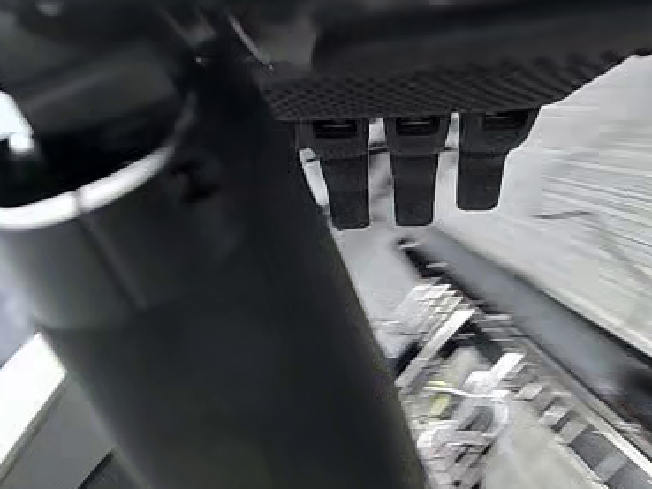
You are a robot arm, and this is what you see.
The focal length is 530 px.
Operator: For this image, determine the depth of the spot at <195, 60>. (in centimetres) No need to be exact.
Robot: The range from the camera to the spot at <195, 60> is 5 centimetres.
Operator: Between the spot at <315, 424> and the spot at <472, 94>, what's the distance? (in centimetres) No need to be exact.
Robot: The actual distance between the spot at <315, 424> and the spot at <472, 94> is close to 5 centimetres.
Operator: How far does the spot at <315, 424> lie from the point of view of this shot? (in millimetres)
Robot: Measured from the camera, the spot at <315, 424> is 61 millimetres away.
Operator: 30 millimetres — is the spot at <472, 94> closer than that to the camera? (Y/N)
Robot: N
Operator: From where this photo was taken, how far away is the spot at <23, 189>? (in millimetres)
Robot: Along the camera's viewing axis, the spot at <23, 189> is 53 millimetres out.
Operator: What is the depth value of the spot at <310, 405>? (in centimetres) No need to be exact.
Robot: The camera sees the spot at <310, 405> at a depth of 6 centimetres.
